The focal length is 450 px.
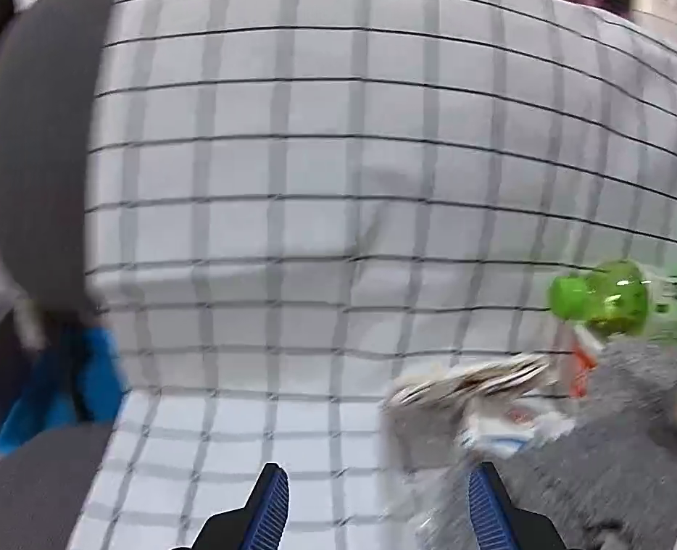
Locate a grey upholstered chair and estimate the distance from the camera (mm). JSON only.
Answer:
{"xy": [32, 161], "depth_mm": 255}

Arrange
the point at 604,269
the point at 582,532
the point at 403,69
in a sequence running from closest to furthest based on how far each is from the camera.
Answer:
the point at 582,532
the point at 403,69
the point at 604,269

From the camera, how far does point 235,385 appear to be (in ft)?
1.076

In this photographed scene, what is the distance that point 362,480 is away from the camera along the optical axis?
0.260m

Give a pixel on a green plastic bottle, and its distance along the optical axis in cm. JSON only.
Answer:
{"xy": [612, 298], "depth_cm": 27.9}

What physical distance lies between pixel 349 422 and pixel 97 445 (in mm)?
191

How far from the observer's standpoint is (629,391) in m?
0.210

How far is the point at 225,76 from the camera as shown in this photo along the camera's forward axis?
0.263 meters

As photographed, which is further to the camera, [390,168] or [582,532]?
[390,168]

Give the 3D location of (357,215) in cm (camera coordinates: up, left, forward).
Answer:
(3.8, -1.2, 28.1)

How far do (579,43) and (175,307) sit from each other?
0.357 m

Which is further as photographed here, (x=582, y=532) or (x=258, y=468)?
(x=258, y=468)

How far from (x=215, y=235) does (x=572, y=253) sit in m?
0.261

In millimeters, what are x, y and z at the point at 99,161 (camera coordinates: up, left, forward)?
(80, 155, 258)

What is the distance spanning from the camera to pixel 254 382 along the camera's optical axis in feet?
1.075

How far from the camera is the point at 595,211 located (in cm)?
30.7

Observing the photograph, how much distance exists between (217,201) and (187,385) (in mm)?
147

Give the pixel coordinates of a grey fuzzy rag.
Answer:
(612, 451)

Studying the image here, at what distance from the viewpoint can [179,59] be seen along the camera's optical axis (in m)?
0.260

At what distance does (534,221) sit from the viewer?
0.989 ft
